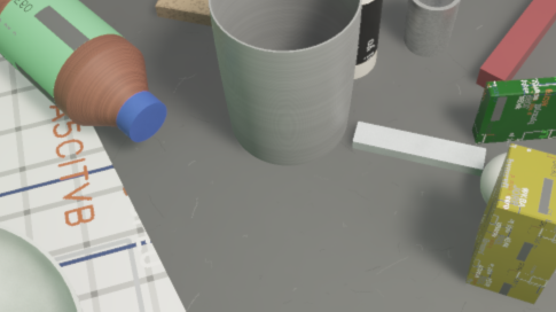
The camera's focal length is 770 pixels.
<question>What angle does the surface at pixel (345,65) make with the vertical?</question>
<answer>approx. 1 deg</answer>
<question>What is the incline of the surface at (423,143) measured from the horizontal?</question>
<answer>approx. 0 deg</answer>
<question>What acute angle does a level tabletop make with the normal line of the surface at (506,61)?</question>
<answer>approx. 90 deg</answer>
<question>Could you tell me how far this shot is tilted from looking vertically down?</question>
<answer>approx. 33 deg</answer>
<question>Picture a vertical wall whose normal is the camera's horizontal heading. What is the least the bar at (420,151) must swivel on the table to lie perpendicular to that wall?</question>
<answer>approx. 71 deg</answer>
